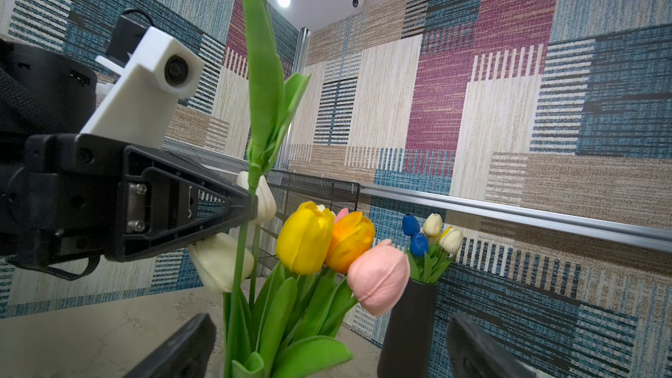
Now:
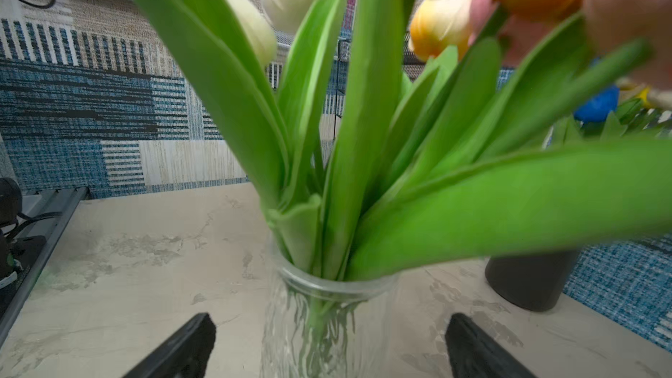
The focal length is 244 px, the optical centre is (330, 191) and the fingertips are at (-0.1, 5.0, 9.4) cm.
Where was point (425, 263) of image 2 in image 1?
[304, 376]
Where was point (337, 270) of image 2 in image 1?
out of view
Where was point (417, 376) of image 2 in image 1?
out of view
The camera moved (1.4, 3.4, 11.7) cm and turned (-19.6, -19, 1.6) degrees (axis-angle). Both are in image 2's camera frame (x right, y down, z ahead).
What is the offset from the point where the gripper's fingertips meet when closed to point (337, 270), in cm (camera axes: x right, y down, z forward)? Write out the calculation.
Match in image 1: out of view, so can't triangulate
Estimated depth ≈ 10.0 cm
Right of the camera ≈ 0.3 cm
Down from the camera ≈ 3.0 cm
Offset = (right, down, depth) - fingertips = (0.3, 3.0, 10.0) - (-0.1, 5.0, 9.4) = (0.4, -2.0, 0.6) cm
If I closed now, would that point be between the fingertips? maybe
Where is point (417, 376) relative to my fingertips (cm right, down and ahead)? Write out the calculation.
Match in image 1: out of view, so can't triangulate
Estimated depth ≈ 26.5 cm
Right of the camera ≈ 9.5 cm
Down from the camera ≈ 18.9 cm
Offset = (right, down, depth) - fingertips = (9.5, 18.9, 26.5) - (-0.1, 5.0, 9.4) = (9.6, 13.9, 17.1) cm
If I closed now, would that point be between the fingertips? no
